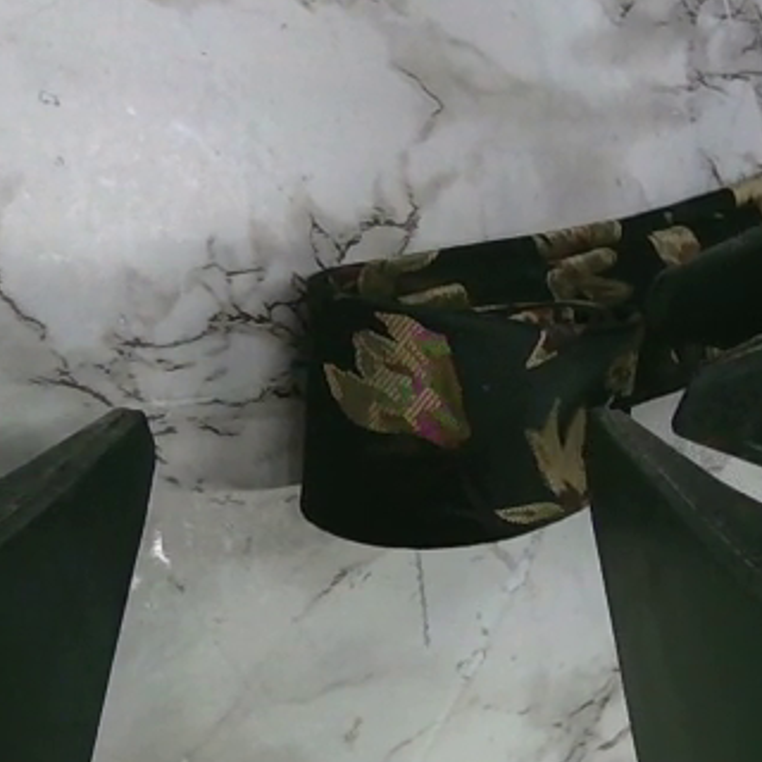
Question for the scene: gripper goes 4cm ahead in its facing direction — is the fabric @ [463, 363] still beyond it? no
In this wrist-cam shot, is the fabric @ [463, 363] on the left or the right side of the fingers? right
